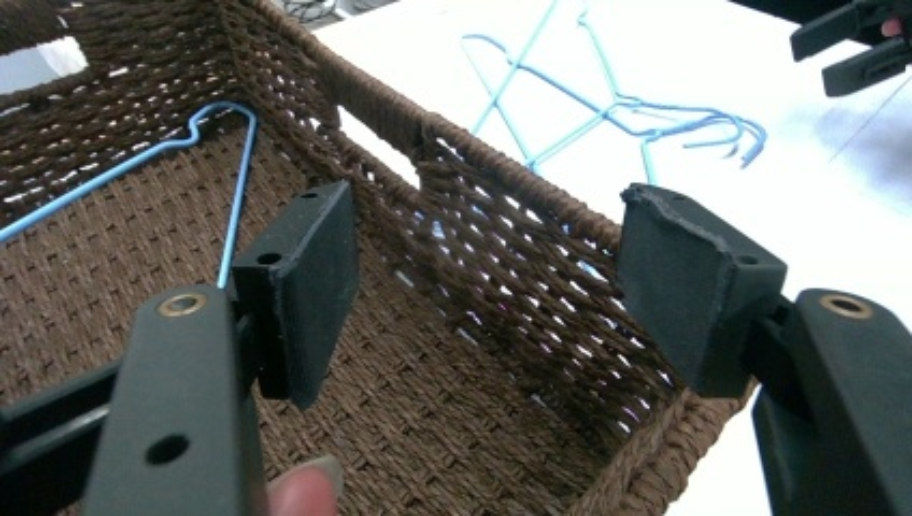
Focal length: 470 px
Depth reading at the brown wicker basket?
approx. 0.245 m
